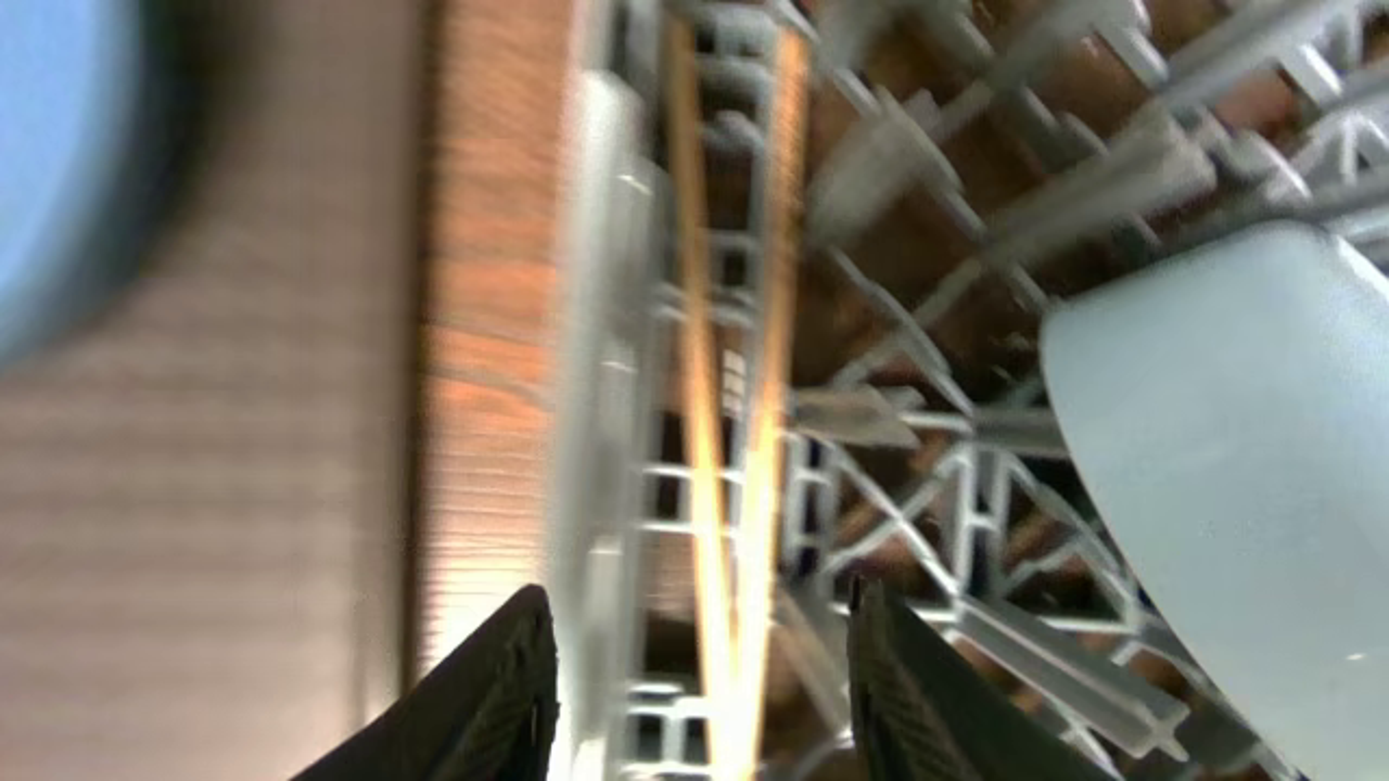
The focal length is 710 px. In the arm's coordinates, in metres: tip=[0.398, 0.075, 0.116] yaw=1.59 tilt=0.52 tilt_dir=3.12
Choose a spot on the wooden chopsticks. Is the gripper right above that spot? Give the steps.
Wooden chopsticks: pixel (760, 452)
Spot straight below the gripper: (680, 539)
Error right in the image ≈ 0.022 m
Error up in the image ≈ 0.026 m
Image right, in the arm's axes = (cos(yaw), sin(yaw)) = (cos(1.59), sin(1.59)) = (-0.019, 1.000)
Image up, in the arm's axes = (-sin(yaw), cos(yaw)) = (-1.000, -0.019)
Move = error right × image right + error up × image up = 0.022 × (-0.019, 1.000) + 0.026 × (-1.000, -0.019) = (-0.026, 0.022) m
New position = tip + move = (0.398, 0.075) + (-0.026, 0.022) = (0.372, 0.097) m
Length of the move = √((-0.026)² + 0.022²) = 0.034 m
Lined up (within 0.02 m)? 0.034 ≥ 0.02, so no
